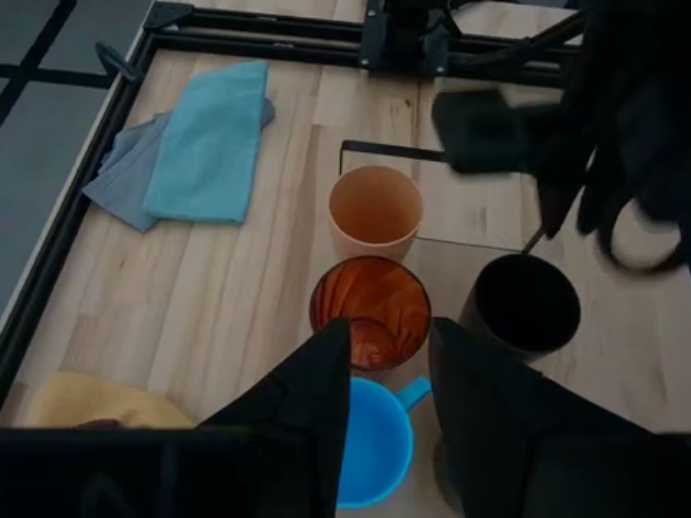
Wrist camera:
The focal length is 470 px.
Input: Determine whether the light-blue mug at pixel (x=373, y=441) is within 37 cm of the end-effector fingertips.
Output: Yes
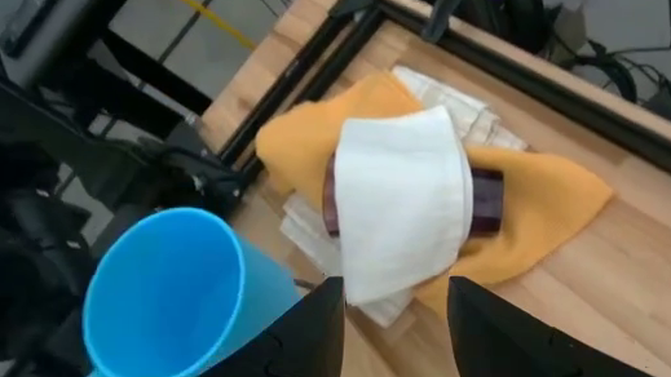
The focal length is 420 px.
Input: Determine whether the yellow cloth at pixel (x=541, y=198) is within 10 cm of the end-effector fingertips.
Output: No
